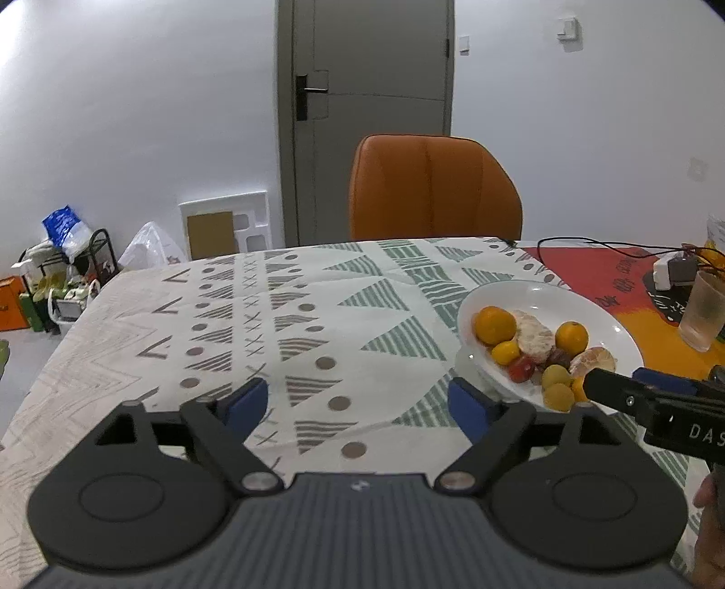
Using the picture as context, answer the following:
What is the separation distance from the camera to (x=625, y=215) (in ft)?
2.32

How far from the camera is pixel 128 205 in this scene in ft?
4.59

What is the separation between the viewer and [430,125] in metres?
1.56

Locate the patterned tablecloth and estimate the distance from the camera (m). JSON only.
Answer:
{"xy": [271, 317], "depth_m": 0.361}

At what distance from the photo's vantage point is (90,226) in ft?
4.52

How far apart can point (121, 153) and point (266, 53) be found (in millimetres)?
863

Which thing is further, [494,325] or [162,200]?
[162,200]

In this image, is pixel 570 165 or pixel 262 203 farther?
pixel 262 203

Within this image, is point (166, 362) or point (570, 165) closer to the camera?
point (166, 362)

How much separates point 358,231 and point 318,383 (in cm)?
45.7

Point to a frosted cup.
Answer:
[704, 311]

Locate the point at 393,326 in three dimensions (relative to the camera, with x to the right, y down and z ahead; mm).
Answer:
(35, 25, 347)

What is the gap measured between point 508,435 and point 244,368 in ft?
0.83

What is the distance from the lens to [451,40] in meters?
1.31

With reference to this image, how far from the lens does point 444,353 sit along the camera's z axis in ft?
1.03

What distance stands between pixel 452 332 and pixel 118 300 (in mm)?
442

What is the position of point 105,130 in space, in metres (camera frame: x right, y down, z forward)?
(-1.267, -0.862, 1.158)

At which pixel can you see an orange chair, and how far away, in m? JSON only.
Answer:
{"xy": [431, 185], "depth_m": 0.791}

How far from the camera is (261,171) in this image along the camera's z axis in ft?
4.95

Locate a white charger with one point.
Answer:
(666, 272)

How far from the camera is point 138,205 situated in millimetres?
1417
